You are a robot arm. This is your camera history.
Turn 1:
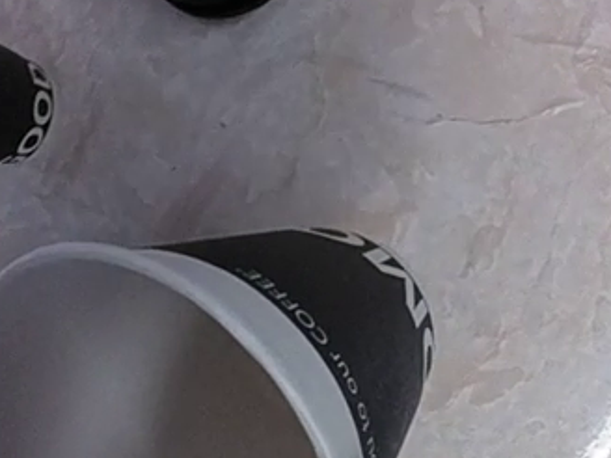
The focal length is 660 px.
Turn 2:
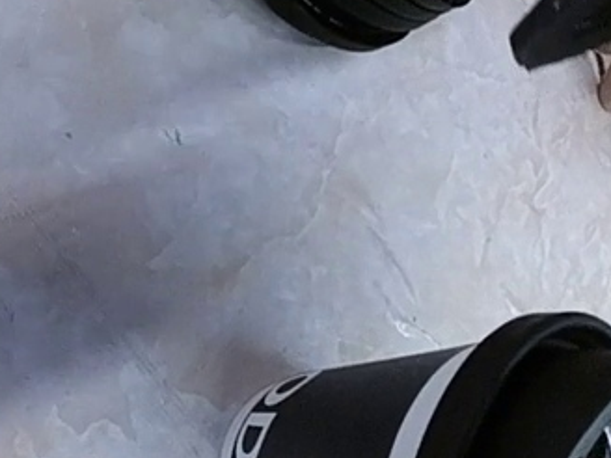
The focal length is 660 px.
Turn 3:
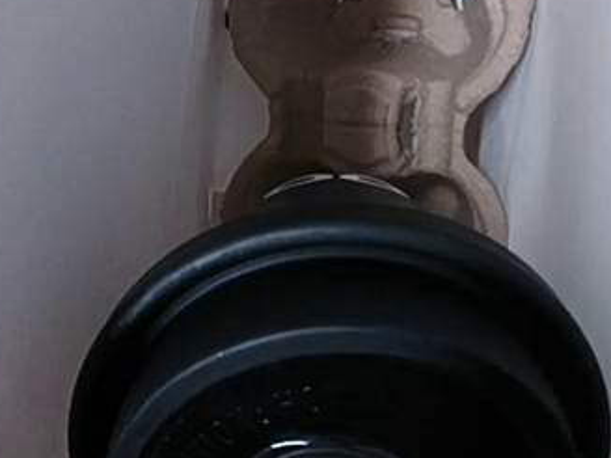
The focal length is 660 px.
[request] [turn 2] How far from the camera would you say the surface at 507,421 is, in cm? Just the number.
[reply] 11.2
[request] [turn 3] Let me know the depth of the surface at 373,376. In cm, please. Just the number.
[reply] 7.5
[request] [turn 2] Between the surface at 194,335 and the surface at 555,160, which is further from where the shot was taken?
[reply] surface at 555,160
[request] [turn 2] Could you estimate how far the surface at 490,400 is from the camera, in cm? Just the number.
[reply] 11.3
